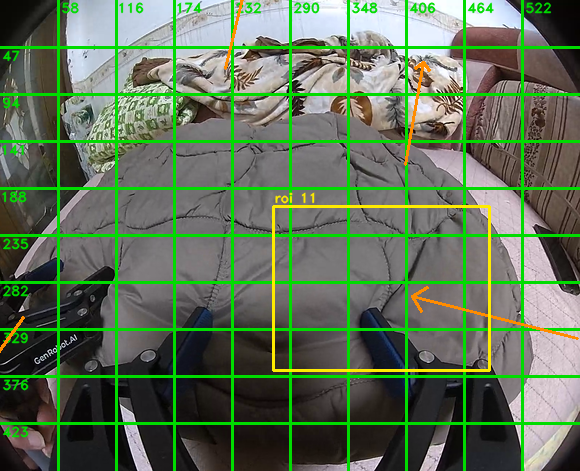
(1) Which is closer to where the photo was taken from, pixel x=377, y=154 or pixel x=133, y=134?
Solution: pixel x=377, y=154
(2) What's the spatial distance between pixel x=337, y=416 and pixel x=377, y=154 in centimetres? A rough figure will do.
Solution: 20
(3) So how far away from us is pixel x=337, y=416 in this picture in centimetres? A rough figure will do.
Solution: 7
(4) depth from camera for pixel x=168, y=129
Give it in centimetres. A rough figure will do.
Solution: 51
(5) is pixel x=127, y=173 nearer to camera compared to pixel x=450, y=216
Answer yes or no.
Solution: no
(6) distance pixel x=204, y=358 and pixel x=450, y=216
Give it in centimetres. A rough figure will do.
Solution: 18
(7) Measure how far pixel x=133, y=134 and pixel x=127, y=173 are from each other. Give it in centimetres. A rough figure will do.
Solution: 50
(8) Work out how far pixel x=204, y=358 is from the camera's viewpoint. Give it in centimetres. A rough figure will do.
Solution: 9
